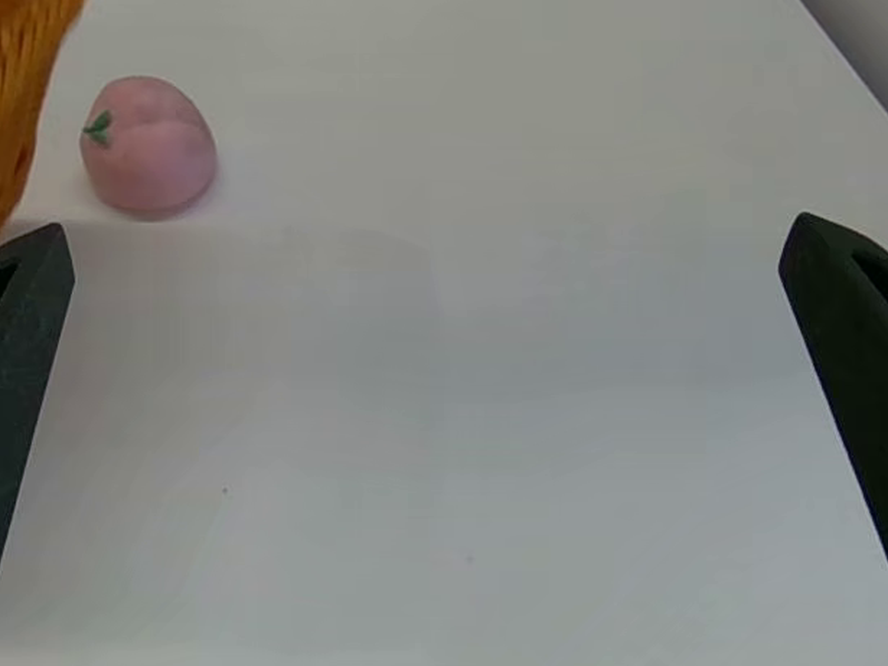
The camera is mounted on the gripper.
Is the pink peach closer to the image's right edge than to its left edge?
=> no
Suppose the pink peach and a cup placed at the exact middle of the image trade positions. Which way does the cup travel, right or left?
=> left
